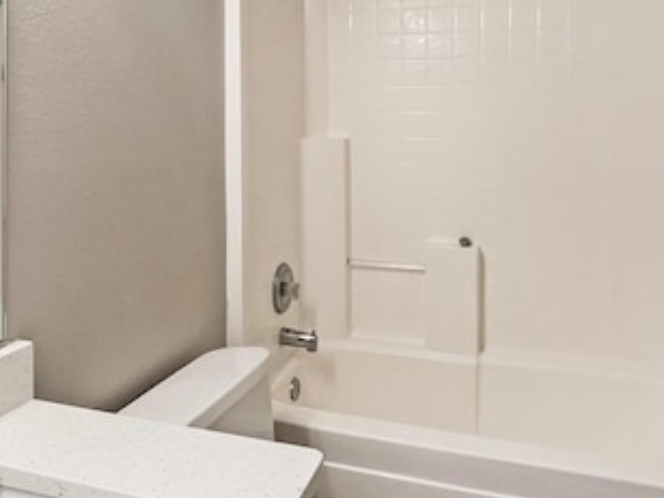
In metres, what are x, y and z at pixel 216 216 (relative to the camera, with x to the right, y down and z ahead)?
(-0.34, -0.10, 1.84)

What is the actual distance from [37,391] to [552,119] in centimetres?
194

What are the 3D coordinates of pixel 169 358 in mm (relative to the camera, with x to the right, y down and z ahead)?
(-421, 277, 1637)

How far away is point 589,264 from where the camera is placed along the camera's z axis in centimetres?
238

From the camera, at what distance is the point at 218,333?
1.89 meters

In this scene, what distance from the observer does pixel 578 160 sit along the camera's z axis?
7.66ft

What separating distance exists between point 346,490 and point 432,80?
1.52 m

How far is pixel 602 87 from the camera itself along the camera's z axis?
2274mm

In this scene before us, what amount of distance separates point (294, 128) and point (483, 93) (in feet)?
2.44

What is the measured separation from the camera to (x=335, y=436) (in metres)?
1.82

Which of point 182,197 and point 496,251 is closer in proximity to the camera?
point 182,197

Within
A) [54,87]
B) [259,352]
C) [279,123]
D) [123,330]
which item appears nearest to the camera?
[54,87]

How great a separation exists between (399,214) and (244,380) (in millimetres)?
1196

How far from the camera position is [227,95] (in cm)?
184

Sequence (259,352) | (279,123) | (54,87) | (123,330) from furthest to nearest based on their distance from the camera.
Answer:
1. (279,123)
2. (259,352)
3. (123,330)
4. (54,87)

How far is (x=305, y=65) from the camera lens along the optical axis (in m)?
2.43

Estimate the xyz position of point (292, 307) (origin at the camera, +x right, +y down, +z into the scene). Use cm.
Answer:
(-15, 21, 235)

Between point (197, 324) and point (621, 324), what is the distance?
157 cm

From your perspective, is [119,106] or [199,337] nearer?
[119,106]

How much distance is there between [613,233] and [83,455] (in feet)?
6.65

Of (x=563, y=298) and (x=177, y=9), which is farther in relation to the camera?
(x=563, y=298)

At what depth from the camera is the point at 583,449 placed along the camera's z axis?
2282mm

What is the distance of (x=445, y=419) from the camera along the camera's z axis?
8.05ft
